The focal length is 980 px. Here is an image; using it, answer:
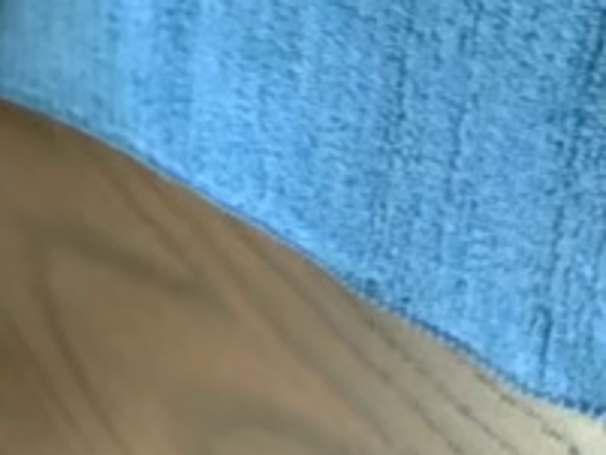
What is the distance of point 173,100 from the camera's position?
0.794 feet

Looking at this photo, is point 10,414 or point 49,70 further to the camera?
point 10,414

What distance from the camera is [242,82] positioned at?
219 mm

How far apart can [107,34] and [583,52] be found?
14.9 cm

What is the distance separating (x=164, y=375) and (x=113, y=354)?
28 millimetres

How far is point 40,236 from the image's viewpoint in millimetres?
317

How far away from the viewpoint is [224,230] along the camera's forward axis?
0.789ft

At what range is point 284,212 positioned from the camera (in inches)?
8.44

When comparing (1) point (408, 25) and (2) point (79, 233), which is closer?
(1) point (408, 25)

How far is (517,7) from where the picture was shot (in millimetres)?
161

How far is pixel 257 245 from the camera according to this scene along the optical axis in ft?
0.756

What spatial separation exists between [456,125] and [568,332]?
42 mm

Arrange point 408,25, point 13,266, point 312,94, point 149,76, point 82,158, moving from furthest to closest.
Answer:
1. point 13,266
2. point 82,158
3. point 149,76
4. point 312,94
5. point 408,25

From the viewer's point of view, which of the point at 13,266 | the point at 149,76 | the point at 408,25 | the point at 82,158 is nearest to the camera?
the point at 408,25

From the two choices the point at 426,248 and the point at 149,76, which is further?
the point at 149,76

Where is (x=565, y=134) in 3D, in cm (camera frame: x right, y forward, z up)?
(4.2, 15.5, 1.5)

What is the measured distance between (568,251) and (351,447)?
0.265 feet

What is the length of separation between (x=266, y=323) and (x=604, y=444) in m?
0.092

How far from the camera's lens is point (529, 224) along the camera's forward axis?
16.3 centimetres

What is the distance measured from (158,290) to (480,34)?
133 mm

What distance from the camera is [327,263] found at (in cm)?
20.6

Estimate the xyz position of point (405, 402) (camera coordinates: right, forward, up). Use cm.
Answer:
(2.1, 20.0, -3.6)

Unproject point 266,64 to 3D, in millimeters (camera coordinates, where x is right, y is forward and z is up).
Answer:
(-7, 212, 35)
